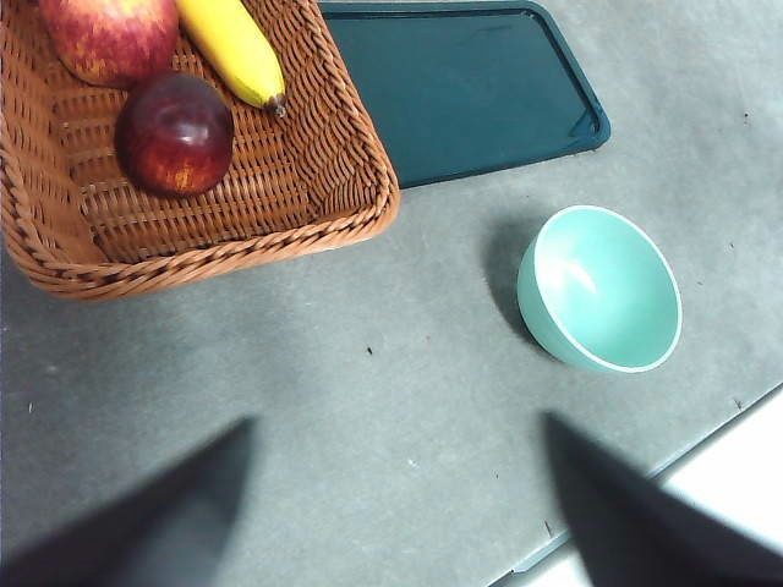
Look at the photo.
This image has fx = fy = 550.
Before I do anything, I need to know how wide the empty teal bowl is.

120 mm

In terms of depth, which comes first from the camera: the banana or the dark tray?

The banana

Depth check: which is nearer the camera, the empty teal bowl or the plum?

The plum

